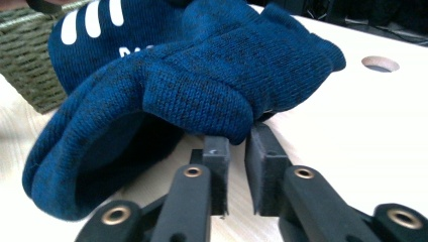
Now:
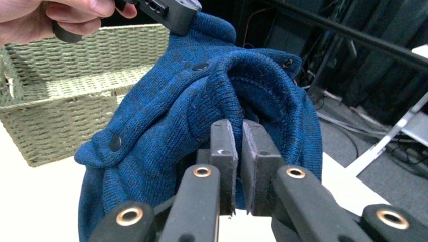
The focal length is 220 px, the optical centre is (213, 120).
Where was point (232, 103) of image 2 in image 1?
moved
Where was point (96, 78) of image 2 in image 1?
hidden
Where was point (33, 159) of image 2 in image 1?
[38, 103]
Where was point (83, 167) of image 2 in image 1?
hidden
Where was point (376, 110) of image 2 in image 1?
[413, 20]
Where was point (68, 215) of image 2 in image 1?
hidden
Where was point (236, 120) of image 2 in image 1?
moved
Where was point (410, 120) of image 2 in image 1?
out of view
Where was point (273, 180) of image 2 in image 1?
on the gripper
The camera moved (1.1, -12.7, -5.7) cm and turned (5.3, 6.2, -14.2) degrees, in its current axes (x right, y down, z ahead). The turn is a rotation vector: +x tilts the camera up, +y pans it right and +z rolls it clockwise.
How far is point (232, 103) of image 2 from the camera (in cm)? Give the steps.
In image 1: it moved, so can't triangulate
Depth ≈ 9.7 cm
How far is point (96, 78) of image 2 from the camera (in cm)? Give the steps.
In image 1: hidden, so can't triangulate
Depth ≈ 56.5 cm
